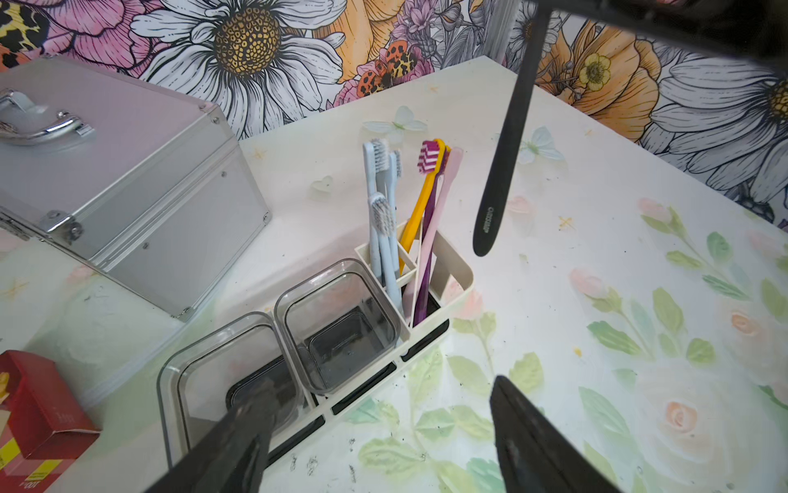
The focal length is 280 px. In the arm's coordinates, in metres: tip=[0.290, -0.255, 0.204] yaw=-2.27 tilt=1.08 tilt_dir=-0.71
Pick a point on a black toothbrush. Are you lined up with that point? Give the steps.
Black toothbrush: pixel (523, 91)
Spot straight below the gripper: (384, 427)
Offset right in the picture ≈ 0.066 m
Offset up in the picture ≈ 0.114 m
Picture right, in the arm's axes = (cos(yaw), sin(yaw)) = (cos(-2.27), sin(-2.27)) = (-0.644, -0.765)
Picture up, in the arm's axes = (-sin(yaw), cos(yaw)) = (0.765, -0.644)
Move = offset right × picture right + offset up × picture up = 0.066 × (-0.644, -0.765) + 0.114 × (0.765, -0.644) = (0.045, -0.124) m
New position = tip + move = (0.290, -0.255) + (0.045, -0.124) = (0.335, -0.379) m
Length of the move = √(0.045² + (-0.124)²) = 0.132 m
Lined up (within 0.02 m)? 0.132 ≥ 0.02, so no
